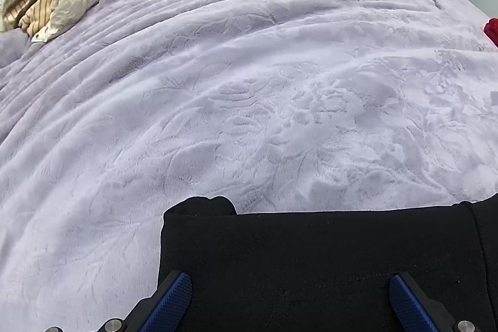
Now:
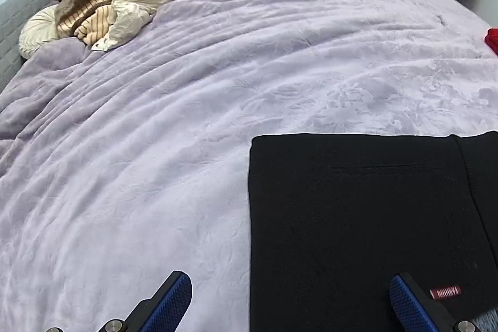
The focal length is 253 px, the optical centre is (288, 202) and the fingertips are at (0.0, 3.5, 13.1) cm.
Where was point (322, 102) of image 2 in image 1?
[285, 112]
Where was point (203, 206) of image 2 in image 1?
[111, 306]
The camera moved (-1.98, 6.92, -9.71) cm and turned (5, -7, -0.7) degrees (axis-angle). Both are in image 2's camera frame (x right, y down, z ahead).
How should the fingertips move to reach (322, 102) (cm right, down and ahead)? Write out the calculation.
Match in image 1: (285, 112)
Lens distortion: too large to triangulate
Depth ≈ 29.4 cm
Right of the camera ≈ 4.2 cm
Down from the camera ≈ -12.4 cm
From the fingertips = (right, down, depth) - fingertips = (4.2, -12.4, 29.4) - (0.0, 3.5, 13.1) = (4.2, -15.9, 16.3) cm
Between the fingers? no
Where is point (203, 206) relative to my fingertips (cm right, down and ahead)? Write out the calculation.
Match in image 1: (111, 306)
Lens distortion: too large to triangulate
Depth ≈ 22.0 cm
Right of the camera ≈ -7.6 cm
Down from the camera ≈ 0.3 cm
From the fingertips = (right, down, depth) - fingertips = (-7.6, 0.3, 22.0) - (0.0, 3.5, 13.1) = (-7.6, -3.2, 8.9) cm
Between the fingers? no
